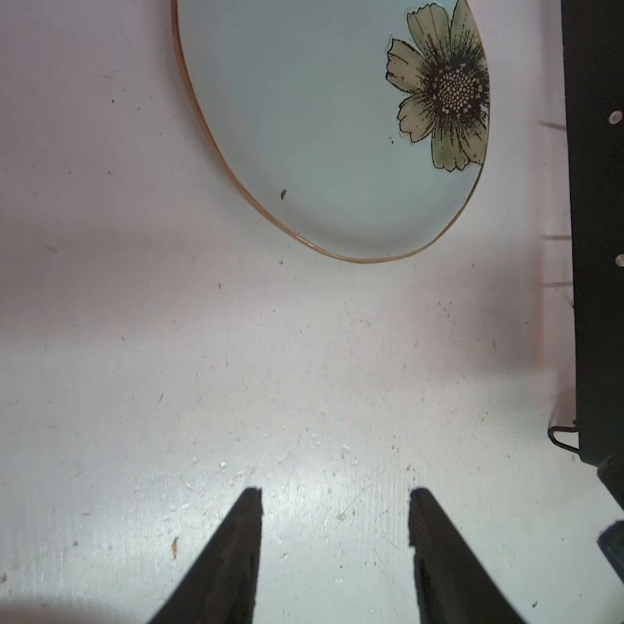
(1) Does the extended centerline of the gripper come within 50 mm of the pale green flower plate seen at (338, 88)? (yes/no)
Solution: No.
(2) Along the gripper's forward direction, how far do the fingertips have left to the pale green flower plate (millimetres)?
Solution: Roughly 185 mm ahead of the tips.
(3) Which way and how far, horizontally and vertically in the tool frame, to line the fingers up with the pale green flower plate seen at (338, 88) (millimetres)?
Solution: You'd move 2 mm to the right and 101 mm up.
